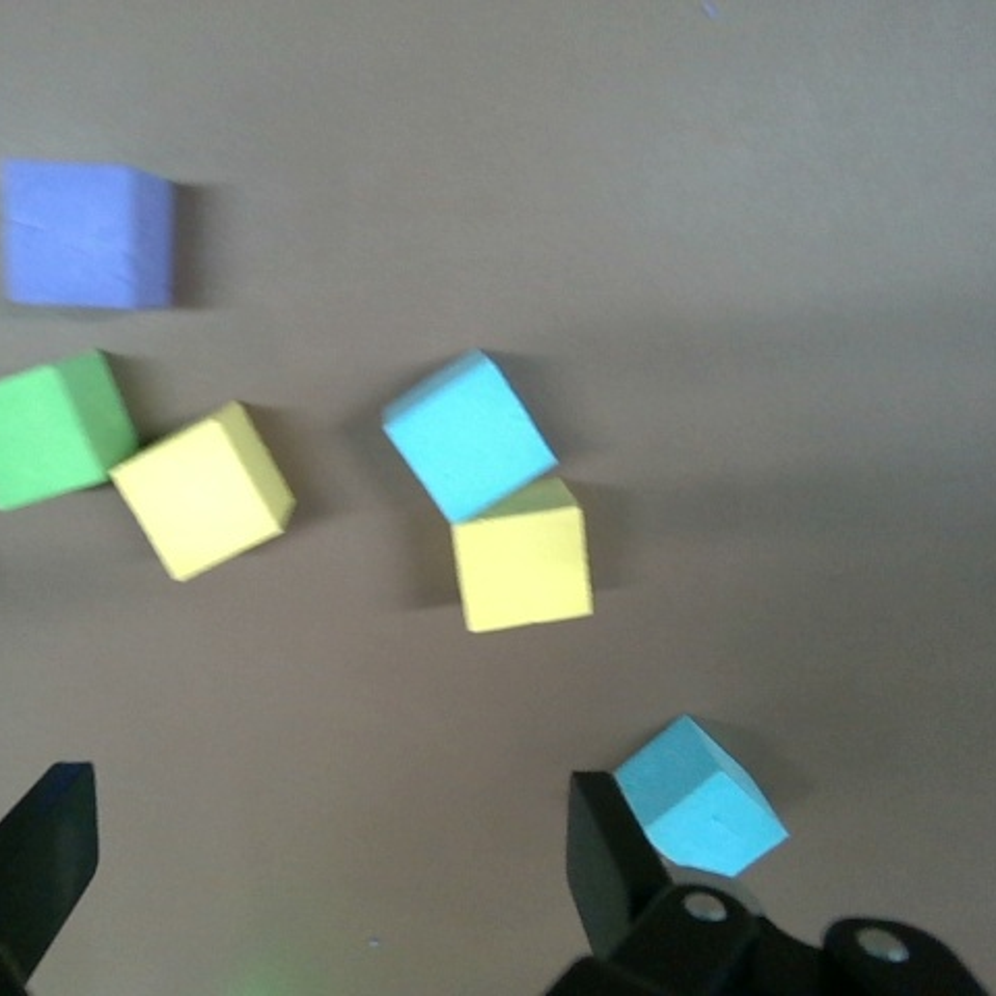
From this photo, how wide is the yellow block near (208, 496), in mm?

About 76 millimeters

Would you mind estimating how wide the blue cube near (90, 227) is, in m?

About 0.079 meters

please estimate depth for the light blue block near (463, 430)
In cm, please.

About 38.0 centimeters

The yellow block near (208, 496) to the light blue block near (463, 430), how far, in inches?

About 5.0 inches

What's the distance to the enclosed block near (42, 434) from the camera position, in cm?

About 38.5 centimeters

